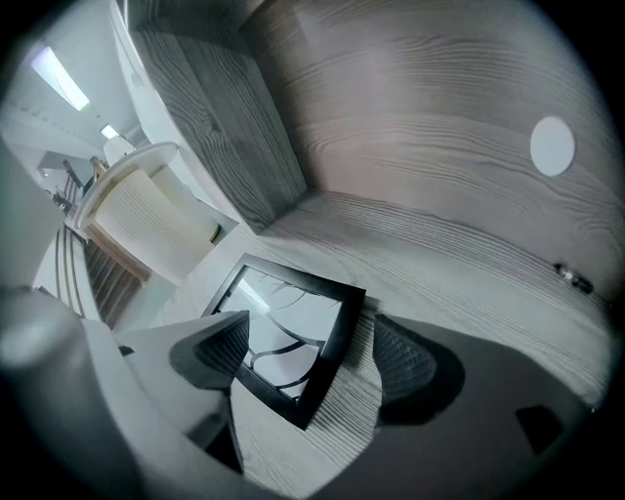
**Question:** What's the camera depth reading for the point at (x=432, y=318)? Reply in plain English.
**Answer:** The z-distance from the camera to the point at (x=432, y=318) is 8.8 centimeters.

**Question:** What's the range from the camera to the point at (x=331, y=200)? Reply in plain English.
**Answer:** The camera sees the point at (x=331, y=200) at a depth of 22.1 centimeters.

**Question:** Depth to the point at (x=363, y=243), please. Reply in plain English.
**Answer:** The z-distance from the camera to the point at (x=363, y=243) is 15.4 centimeters.

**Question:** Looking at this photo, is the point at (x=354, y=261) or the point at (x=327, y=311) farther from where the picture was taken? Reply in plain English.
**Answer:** In this photo, of the point at (x=354, y=261) and the point at (x=327, y=311), the more distant one is the point at (x=354, y=261).

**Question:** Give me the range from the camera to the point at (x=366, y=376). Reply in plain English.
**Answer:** The camera sees the point at (x=366, y=376) at a depth of 8.0 centimeters.

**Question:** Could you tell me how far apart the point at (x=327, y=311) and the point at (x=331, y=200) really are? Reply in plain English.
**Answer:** In the real scene, the point at (x=327, y=311) and the point at (x=331, y=200) are separated by 16.5 centimeters, point to point.

